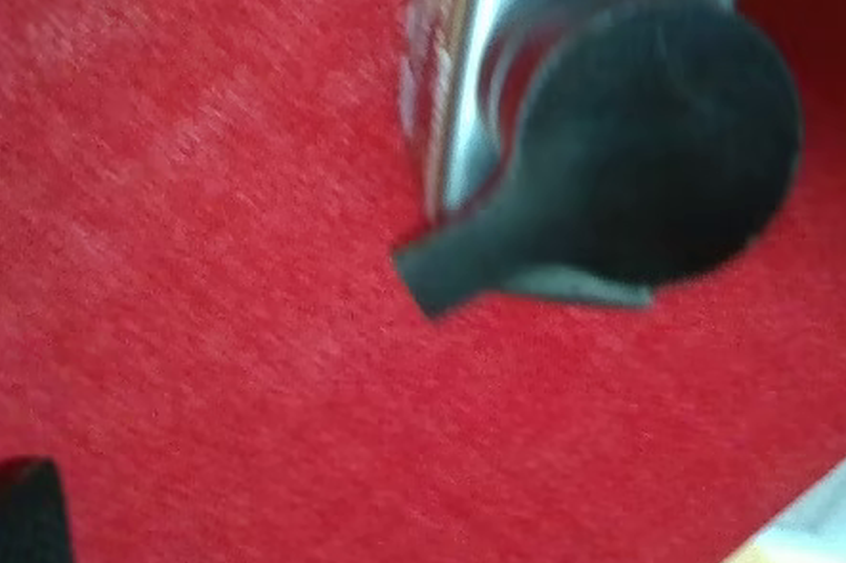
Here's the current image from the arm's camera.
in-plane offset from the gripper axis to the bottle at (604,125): Right: 7 millimetres, up: 40 millimetres.
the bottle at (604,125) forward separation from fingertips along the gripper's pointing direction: 15 millimetres.
